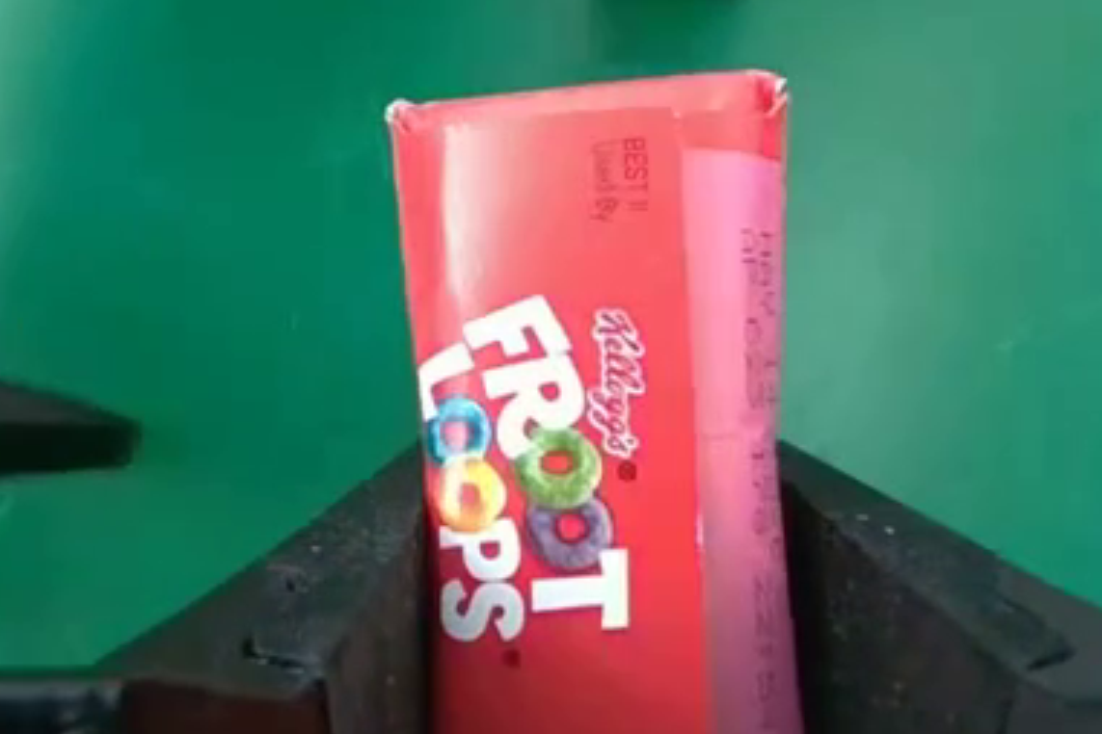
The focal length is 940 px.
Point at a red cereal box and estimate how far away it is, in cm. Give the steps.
Pixel: (588, 192)
Edge pixels: (428, 460), (773, 449)
Apparent size = sqrt((773 - 428)^2 + (460 - 449)^2) = 345 px
Actual size: about 3.1 cm
Depth = focal length * actual size / apparent size = 940 * 3.1 / 345 = 8.4 cm
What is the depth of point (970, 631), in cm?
6.3
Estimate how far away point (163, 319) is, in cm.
22.7
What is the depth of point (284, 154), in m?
0.229
